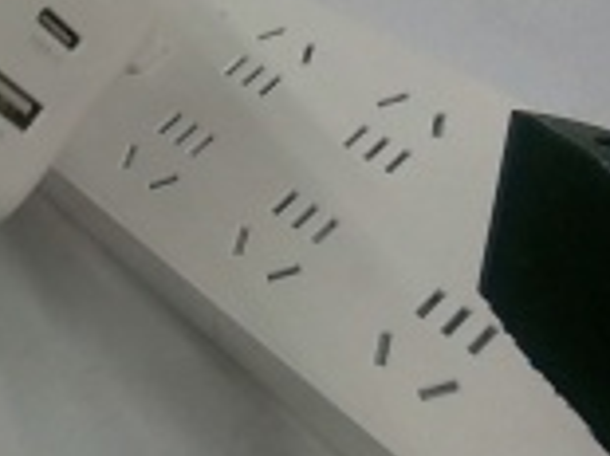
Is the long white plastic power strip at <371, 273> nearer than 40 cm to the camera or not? Yep
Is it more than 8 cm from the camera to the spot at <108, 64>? Yep
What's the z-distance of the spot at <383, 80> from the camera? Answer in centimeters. 22.7 cm or so.
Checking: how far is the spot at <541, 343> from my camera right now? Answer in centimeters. It's roughly 10.9 cm from the lens.
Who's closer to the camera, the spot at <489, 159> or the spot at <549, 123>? Looks like the spot at <549, 123>.
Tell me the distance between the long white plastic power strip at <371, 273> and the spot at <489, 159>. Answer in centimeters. About 4.0 cm.
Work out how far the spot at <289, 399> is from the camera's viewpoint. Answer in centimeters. The depth is 20.2 cm.
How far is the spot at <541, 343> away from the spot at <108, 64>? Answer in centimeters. About 6.9 cm apart.
